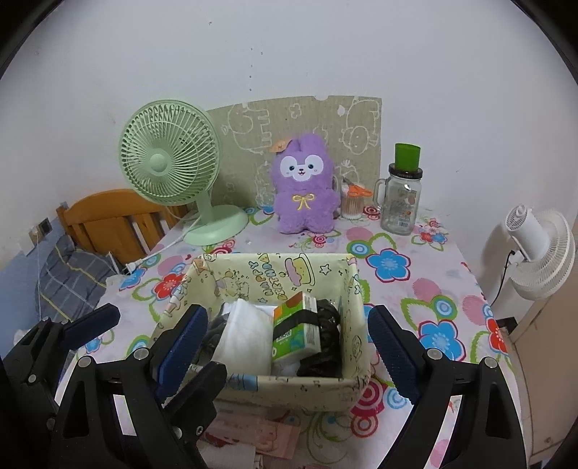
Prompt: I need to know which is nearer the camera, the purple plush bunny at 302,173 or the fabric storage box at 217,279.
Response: The fabric storage box.

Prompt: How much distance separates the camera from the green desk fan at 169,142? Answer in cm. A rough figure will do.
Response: 31 centimeters.

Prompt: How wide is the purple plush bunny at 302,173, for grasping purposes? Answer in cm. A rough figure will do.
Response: 12 centimeters.

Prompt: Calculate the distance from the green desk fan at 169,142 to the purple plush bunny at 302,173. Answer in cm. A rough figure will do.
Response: 26 centimeters.

